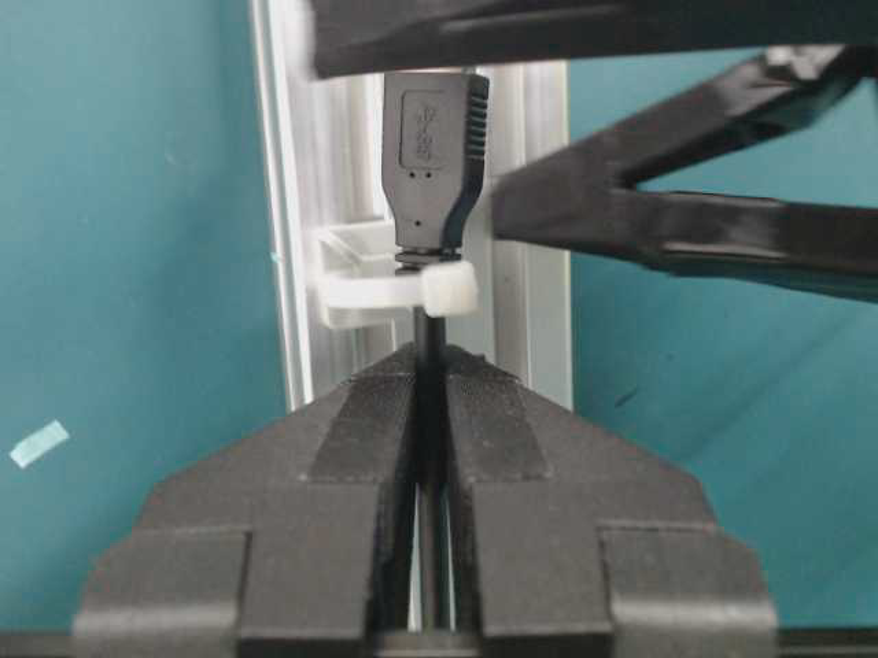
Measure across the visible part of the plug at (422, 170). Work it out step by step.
Physical span ~ 1.7 cm
Opposite edges: (381, 169), (484, 172)
Span in pixels = sqrt((484 - 381)**2 + (172 - 169)**2) = 103 px
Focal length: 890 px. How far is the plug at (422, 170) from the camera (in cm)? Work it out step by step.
Distance from the camera = focal length * physical span / span in pixels = 890 * 1.7 / 103 = 14.7 cm
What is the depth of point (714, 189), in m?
0.23
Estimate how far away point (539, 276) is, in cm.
19.3
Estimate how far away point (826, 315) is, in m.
0.25
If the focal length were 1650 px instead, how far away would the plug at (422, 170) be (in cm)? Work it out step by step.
Distance from the camera = focal length * physical span / span in pixels = 1650 * 1.7 / 103 = 27.2 cm
